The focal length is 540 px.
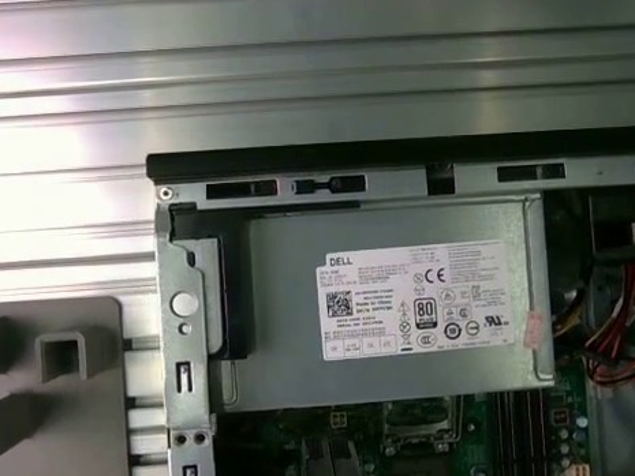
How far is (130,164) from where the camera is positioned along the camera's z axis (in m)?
0.37

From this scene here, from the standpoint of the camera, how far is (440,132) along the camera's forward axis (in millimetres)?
382

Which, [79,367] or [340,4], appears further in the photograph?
[340,4]

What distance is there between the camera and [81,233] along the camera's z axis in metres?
0.36

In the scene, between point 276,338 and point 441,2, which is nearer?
point 276,338

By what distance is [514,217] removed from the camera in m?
0.22

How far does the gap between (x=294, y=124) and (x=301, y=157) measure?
0.18 m

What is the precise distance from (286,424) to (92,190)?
20.5 cm

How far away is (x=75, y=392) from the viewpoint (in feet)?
1.15

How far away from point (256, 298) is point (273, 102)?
0.662 feet

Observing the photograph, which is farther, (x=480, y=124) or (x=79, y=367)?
(x=480, y=124)

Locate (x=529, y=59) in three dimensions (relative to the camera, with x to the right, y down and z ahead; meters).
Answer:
(0.149, -0.126, 0.390)

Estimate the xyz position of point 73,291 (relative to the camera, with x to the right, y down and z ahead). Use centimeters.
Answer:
(-16.7, 3.6, 35.9)

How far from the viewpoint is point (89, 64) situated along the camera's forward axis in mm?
367

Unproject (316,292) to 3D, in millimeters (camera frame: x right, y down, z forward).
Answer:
(-1, 22, 213)

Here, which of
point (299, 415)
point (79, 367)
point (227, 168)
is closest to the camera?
point (227, 168)

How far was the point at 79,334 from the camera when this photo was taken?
0.31m

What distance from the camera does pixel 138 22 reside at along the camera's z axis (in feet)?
1.22

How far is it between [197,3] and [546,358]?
316 mm

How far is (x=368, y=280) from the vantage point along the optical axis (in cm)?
21.5

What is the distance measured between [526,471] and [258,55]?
0.33 metres

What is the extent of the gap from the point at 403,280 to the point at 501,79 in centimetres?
23.4

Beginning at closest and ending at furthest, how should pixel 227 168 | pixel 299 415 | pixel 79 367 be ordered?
pixel 227 168 < pixel 79 367 < pixel 299 415
